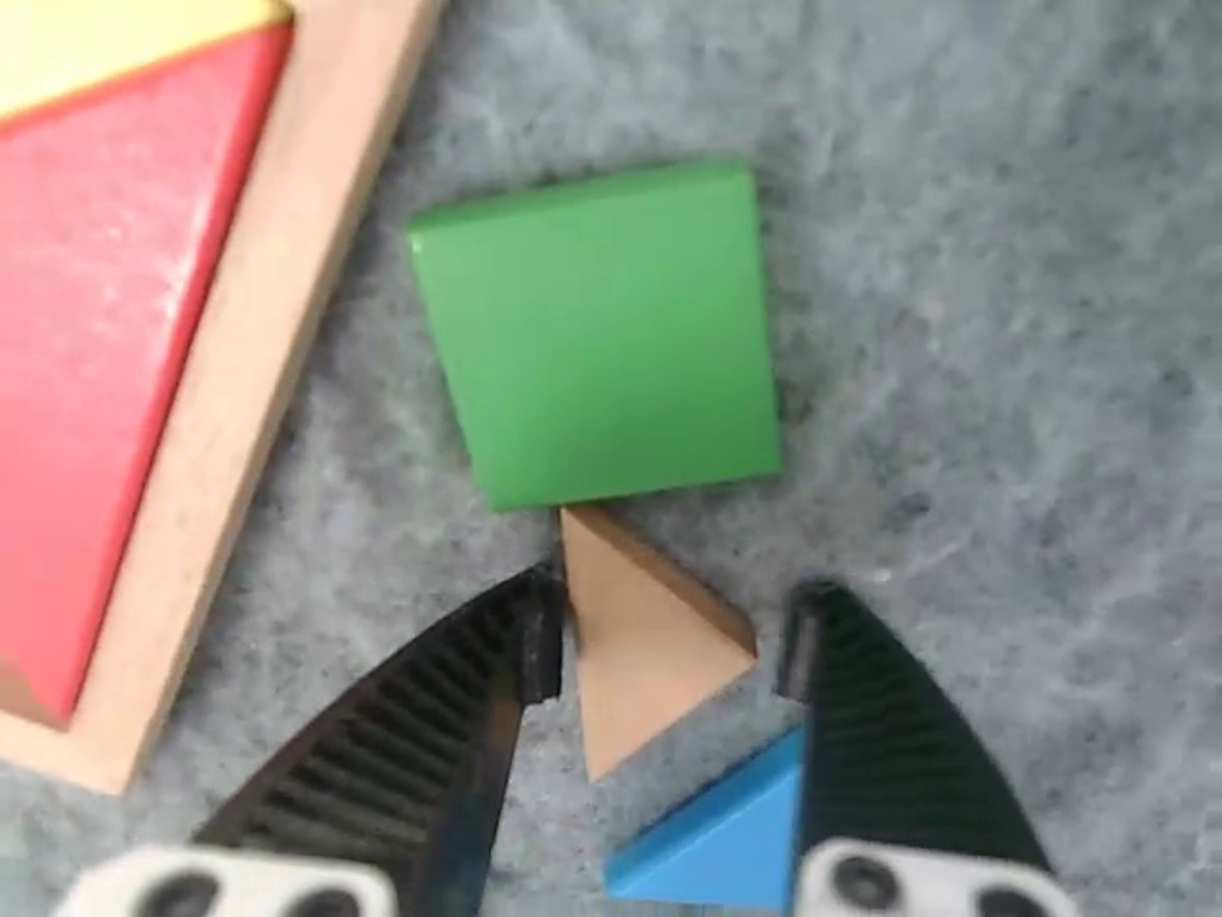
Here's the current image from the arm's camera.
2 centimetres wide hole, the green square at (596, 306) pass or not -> No.
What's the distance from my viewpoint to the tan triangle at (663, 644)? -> It's roughly 11.7 centimetres from the lens.
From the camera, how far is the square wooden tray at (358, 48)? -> 7.9 centimetres or so.
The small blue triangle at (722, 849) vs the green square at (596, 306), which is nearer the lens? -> The green square is closest.
